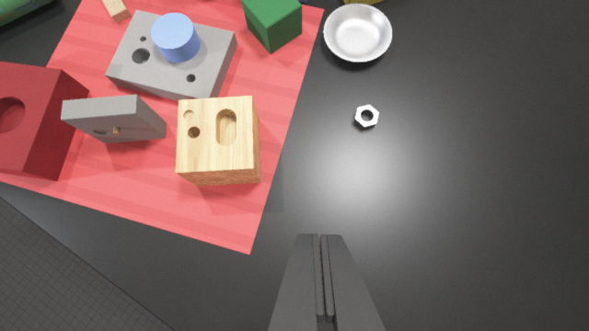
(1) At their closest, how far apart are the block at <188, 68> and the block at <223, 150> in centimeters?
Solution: 1.9 cm
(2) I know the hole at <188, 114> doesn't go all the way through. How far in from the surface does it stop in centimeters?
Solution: 0.3 cm
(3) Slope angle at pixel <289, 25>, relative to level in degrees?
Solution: 90°
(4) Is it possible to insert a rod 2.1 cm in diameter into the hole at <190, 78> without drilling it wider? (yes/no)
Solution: No
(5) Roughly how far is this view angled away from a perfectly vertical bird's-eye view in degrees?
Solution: 15°
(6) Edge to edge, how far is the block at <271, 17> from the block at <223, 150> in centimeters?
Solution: 9.4 cm
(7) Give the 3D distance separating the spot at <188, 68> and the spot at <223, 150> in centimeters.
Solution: 14.1 cm
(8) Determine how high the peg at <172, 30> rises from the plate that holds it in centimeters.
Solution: 2.8 cm
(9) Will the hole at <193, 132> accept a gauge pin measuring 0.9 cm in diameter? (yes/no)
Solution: Yes
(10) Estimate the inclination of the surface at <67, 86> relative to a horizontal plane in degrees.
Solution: 90°
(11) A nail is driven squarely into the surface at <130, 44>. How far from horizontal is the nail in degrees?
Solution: 90°
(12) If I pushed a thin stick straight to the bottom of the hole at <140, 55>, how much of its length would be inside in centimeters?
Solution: 2.3 cm
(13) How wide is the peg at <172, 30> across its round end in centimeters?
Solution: 5.0 cm
